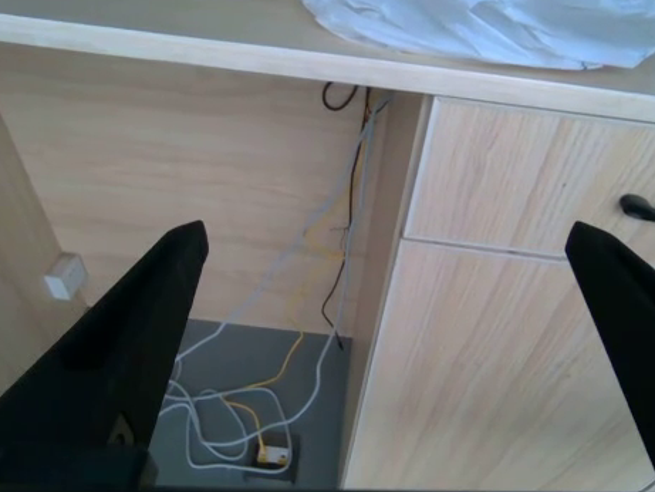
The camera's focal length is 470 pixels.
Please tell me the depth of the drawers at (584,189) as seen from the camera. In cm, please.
I'd say 35.3 centimetres.

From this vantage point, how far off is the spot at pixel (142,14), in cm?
33.5 centimetres, roughly.

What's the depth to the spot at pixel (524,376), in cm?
Depth: 52.5 centimetres.

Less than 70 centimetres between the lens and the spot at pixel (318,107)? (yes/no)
No

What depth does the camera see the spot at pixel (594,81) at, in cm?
I'd say 30.3 centimetres.

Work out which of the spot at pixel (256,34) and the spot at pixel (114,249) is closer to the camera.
It looks like the spot at pixel (256,34) is nearer.

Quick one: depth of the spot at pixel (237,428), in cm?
110.4 centimetres or so.

